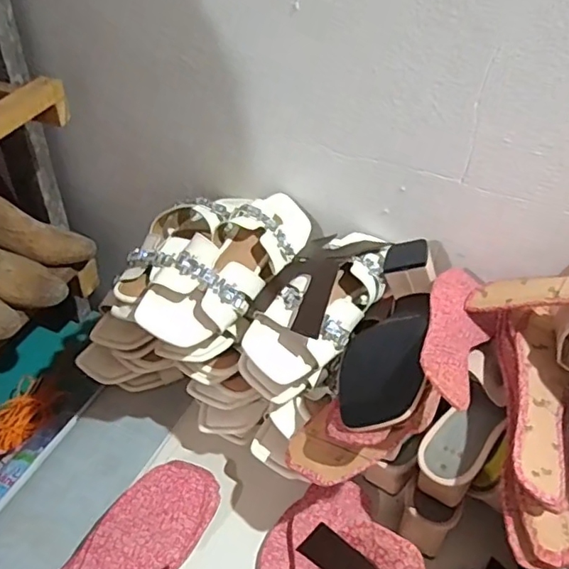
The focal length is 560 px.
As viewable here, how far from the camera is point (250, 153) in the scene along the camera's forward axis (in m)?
0.73

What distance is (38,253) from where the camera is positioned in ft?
2.64

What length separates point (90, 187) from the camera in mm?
898

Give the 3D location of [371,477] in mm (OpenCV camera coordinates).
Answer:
(102, 226, 645)

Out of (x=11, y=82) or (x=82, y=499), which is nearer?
(x=82, y=499)

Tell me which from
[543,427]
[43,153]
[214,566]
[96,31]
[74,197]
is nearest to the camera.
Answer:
[543,427]

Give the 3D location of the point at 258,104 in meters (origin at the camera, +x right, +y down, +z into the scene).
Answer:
(-0.032, -0.212, 0.687)

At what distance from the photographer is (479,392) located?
1.899 feet

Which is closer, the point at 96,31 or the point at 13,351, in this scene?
the point at 96,31

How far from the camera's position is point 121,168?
86.6cm

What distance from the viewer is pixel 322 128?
0.67 meters

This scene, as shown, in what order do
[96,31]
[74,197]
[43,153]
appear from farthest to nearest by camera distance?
[74,197]
[43,153]
[96,31]

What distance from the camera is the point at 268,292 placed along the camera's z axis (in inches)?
23.72

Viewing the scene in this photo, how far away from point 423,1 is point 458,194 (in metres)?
0.20

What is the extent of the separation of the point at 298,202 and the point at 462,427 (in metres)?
0.34

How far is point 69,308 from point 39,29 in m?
0.45

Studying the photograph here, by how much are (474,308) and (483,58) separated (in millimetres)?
240

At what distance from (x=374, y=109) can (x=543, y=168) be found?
0.18 metres

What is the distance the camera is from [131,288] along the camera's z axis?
2.063ft

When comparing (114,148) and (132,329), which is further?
(114,148)

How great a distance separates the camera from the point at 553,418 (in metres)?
0.52

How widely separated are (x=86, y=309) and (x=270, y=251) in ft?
1.61

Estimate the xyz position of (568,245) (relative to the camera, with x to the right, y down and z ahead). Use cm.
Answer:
(30.7, -4.1, 62.4)
